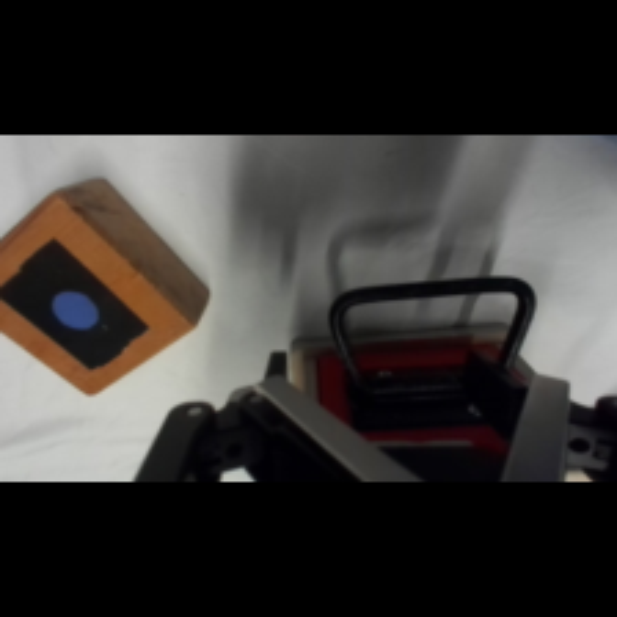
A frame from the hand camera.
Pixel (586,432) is 5.1 inches above the table.
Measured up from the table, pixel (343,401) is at 2.1 inches.
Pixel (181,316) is 1.5 inches above the table.
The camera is 7.8 inches above the table.
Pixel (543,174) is 0.0 inches above the table.
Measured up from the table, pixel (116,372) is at 1.5 inches.
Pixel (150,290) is 1.5 inches above the table.
